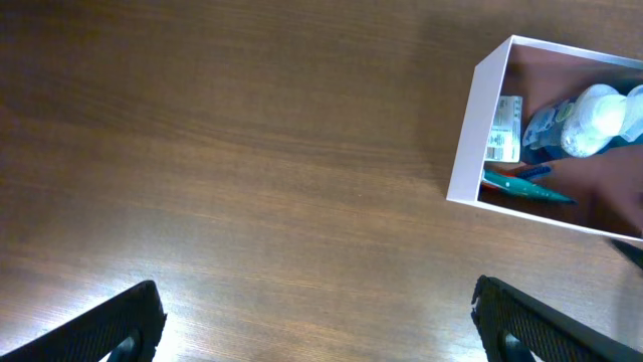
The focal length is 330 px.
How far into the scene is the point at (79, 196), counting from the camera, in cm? 46.8 cm.
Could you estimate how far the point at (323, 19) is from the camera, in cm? 46.4 cm.
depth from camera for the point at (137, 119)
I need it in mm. 470 mm.
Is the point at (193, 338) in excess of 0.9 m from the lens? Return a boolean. False
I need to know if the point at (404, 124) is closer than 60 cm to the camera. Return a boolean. True
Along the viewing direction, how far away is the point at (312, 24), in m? 0.465 m.
